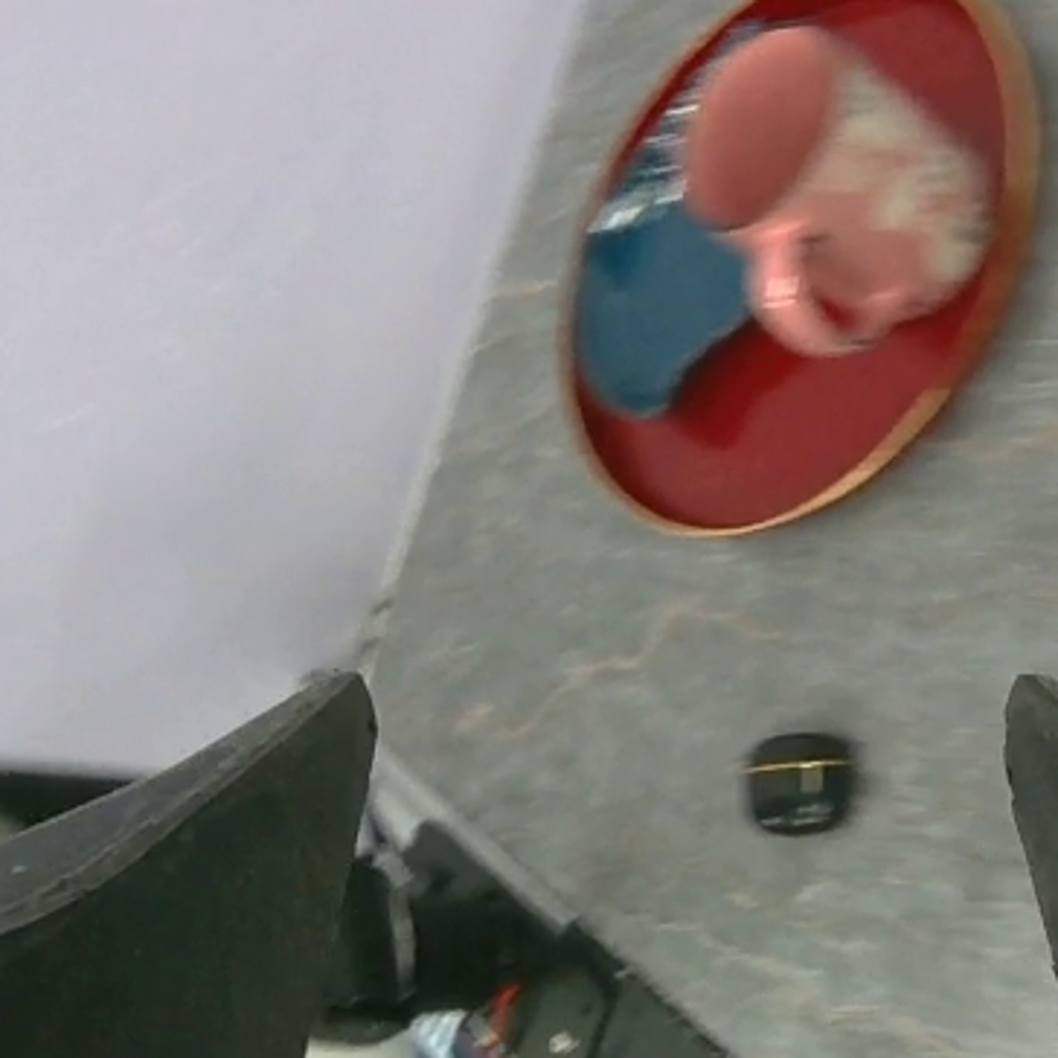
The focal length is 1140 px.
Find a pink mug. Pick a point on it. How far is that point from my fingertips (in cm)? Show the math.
Where the fingertips would meet: at (686, 702), depth ≈ 14.9 cm
Pink mug: at (853, 199), depth ≈ 43.7 cm
Forward = object depth − fingertip depth = 43.7 − 14.9 = 28.8 cm
Right of the fingertips ≈ 6.0 cm
Down from the fingertips ≈ -15.3 cm
Straight-line distance = √(forward² + right² + down²) = √(28.8² + 6.0² + (-15.3)²) = 33.2 cm
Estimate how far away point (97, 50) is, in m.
0.663
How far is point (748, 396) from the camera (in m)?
0.585
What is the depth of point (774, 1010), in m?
0.504
